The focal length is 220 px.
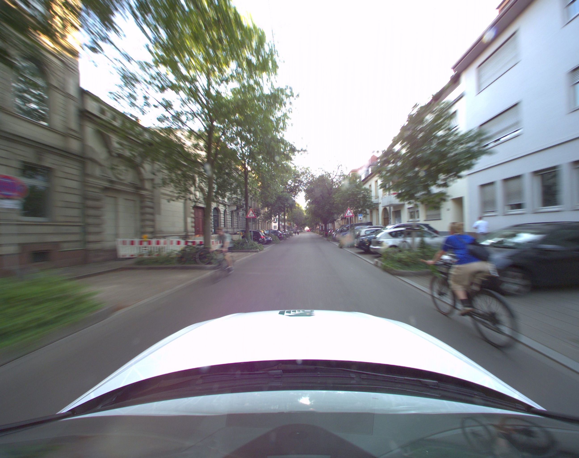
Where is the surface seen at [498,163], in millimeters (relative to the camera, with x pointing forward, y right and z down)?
(10720, 10122, -3133)

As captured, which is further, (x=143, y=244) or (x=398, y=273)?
(x=143, y=244)

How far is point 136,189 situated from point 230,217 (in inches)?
634

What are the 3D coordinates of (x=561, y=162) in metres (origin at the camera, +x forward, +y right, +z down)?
(8.14, 10.06, -2.42)

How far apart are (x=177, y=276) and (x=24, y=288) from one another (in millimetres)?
4398

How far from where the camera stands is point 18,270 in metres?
3.78

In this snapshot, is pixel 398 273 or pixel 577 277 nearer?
pixel 577 277

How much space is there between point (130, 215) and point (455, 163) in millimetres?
16553

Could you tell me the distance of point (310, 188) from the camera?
28330 mm

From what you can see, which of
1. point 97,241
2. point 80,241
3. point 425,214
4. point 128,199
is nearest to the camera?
point 80,241

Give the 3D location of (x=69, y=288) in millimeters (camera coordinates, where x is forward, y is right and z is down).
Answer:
(3718, -3852, 1022)

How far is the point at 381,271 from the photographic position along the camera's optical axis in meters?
7.92

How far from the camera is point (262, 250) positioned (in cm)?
1736

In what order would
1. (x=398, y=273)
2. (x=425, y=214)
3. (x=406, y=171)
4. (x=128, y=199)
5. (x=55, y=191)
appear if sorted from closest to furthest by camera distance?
(x=398, y=273) → (x=406, y=171) → (x=55, y=191) → (x=128, y=199) → (x=425, y=214)

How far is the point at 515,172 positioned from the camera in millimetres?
9911

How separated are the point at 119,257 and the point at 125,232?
2.16 meters

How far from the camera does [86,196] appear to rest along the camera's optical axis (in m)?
9.99

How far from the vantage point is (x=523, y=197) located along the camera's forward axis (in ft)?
31.8

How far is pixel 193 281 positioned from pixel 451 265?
270 inches

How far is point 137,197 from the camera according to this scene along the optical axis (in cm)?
1345

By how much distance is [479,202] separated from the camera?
12.0m

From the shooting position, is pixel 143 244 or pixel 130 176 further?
pixel 130 176

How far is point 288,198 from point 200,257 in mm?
17077
